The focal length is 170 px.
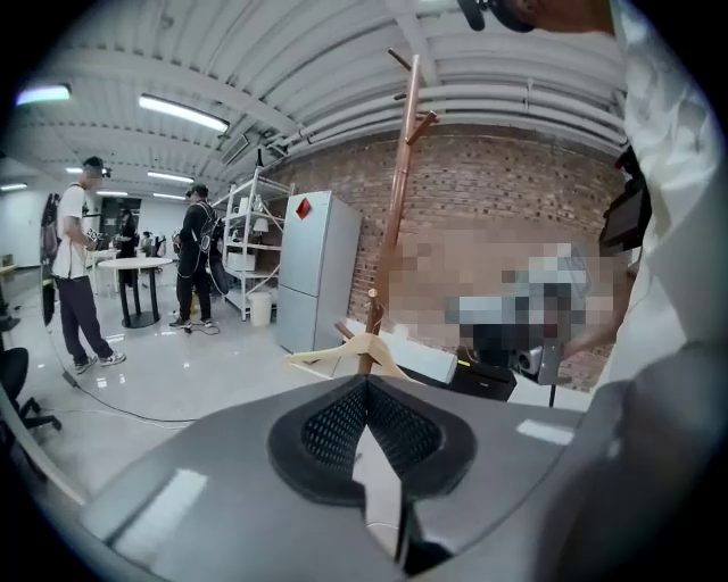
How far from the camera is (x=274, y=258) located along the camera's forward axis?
2479 mm

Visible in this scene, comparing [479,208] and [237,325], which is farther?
[237,325]

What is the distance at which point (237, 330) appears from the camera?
175.4cm

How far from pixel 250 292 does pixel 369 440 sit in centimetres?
212.4

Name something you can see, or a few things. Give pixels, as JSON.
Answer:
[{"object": "hanger", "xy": [342, 350]}]

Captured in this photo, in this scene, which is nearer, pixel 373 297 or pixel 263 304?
pixel 373 297

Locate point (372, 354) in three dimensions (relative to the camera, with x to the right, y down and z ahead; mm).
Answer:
(19, 146, 365)

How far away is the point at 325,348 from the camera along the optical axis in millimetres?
1627

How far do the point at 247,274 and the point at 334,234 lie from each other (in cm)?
146.0

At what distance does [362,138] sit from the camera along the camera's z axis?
1.687m

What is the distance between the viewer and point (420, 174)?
1.415 m

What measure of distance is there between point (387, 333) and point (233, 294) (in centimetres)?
244.0

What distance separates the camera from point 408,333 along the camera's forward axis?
157.9cm

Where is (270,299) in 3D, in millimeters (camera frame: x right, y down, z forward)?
(-1229, 148, 2096)

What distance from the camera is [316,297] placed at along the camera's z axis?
1.350 metres

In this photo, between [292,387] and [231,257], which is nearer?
[292,387]

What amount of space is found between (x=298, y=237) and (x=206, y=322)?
171.6 cm

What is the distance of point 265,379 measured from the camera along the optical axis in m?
1.167
